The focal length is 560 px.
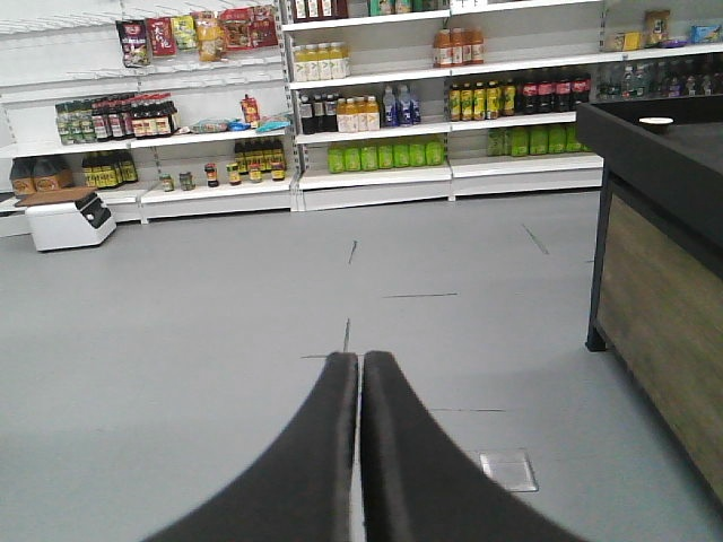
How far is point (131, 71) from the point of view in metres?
3.405

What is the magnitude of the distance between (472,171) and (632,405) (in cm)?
195.3

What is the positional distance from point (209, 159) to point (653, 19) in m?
2.741

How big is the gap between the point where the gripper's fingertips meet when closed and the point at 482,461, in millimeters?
1373

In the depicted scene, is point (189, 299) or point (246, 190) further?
point (246, 190)

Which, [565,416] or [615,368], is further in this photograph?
[615,368]

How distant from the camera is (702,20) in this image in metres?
3.207

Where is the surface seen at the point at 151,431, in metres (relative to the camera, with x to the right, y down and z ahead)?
(-0.594, 0.513, 1.623)

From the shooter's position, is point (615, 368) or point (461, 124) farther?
point (461, 124)

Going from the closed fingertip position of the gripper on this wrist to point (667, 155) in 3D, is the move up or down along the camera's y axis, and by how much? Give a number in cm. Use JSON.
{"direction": "up", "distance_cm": 21.5}

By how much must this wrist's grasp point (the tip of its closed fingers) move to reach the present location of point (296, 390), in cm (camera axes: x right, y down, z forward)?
(-19.2, 39.4, 161.6)

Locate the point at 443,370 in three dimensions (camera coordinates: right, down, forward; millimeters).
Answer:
(267, 369, 1760)

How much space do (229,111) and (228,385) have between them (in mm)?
2207

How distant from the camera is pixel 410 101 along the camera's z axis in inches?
126.14

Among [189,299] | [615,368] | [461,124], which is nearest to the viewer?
[615,368]

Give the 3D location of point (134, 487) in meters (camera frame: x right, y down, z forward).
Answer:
(-0.563, 0.590, 1.424)

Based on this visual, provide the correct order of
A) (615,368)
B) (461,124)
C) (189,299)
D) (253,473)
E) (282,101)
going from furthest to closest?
1. (282,101)
2. (461,124)
3. (189,299)
4. (615,368)
5. (253,473)

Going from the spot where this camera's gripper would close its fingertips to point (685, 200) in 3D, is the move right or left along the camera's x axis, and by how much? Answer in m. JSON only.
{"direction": "right", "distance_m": 0.581}

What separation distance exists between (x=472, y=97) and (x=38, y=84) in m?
2.624

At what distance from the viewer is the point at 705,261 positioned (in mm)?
1062

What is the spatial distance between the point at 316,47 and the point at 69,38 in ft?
4.986

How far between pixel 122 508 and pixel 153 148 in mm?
2704

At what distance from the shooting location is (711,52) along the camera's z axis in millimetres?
3102

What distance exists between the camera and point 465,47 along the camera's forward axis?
3.139m

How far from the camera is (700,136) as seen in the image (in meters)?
1.381

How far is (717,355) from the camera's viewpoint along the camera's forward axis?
1048mm

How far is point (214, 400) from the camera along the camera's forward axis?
1729mm
